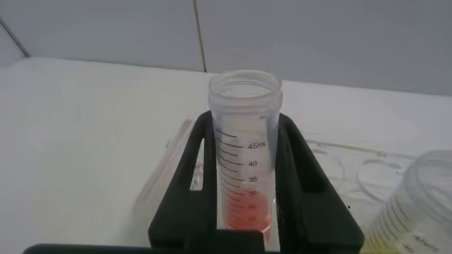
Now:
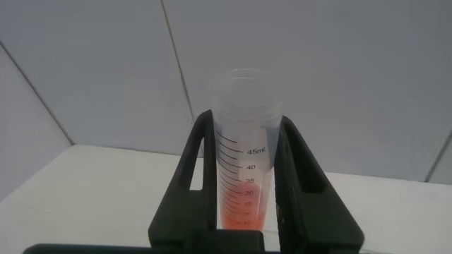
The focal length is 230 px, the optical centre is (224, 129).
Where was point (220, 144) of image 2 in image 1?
moved
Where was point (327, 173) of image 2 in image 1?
[396, 93]
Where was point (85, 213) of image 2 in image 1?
[51, 126]
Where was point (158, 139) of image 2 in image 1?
[156, 39]
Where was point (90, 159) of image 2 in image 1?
[64, 67]
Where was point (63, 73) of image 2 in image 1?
out of view
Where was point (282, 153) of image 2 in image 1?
on the gripper
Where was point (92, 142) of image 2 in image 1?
[67, 47]
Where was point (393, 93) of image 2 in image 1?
out of view
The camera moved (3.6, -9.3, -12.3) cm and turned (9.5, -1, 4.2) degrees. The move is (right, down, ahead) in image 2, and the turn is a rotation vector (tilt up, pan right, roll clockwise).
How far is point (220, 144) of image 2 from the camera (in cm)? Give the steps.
Same point in image 1: it moved, so can't triangulate
Depth ≈ 11.7 cm
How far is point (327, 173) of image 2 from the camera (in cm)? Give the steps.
Same point in image 1: (396, 93)
Lens distortion: small
With the camera's turn undone = (396, 93) rotated by (-9.5, 1, -4.2) degrees = (398, 119)
Shift in x = 398 − 327 = 71 px
Pixels from centre = 398 − 224 = 174 px
Depth = (focal length × move right − pixels from centre × move ahead) / shift = (230 × 3.6 − 174 × (-12.3)) / 71 = (828 − (-2140.2)) / 71 = 2968.2 / 71 = 41.8 cm
